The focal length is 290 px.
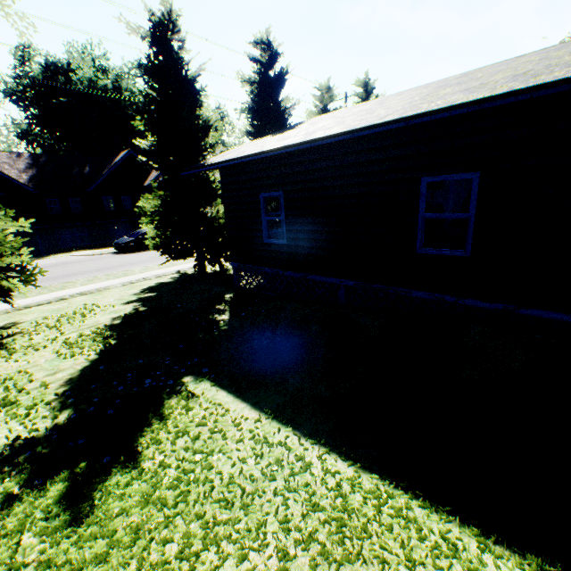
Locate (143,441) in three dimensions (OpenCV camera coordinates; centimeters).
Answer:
(-207, 226, 415)

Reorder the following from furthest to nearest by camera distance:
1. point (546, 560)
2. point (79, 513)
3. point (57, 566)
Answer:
point (79, 513) > point (57, 566) > point (546, 560)

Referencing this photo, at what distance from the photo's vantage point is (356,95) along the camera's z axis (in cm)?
2327

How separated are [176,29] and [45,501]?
49.0ft

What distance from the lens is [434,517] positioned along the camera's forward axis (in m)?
2.85

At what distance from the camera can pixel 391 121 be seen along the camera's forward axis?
490cm

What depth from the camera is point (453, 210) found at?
1438cm

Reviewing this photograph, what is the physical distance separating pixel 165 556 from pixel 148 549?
0.23 m

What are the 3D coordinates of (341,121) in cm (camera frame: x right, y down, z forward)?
(144, -424, 739)

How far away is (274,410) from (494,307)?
4.66 metres

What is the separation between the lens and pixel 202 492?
3.41 meters

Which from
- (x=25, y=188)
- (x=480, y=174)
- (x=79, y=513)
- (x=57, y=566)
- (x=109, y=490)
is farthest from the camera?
(x=25, y=188)

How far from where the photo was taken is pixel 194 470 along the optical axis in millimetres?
3680

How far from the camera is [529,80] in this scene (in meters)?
4.04

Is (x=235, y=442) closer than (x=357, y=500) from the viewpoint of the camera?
No

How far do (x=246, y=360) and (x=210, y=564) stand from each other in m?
3.53

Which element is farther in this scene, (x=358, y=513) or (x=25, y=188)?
(x=25, y=188)

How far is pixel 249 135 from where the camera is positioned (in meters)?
15.9

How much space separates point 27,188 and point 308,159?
34532 millimetres

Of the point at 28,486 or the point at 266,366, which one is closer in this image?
the point at 28,486

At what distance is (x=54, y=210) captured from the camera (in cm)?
3862

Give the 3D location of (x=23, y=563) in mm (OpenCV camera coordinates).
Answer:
(-2555, 2711, 2785)

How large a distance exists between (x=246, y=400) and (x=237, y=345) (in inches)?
81.3
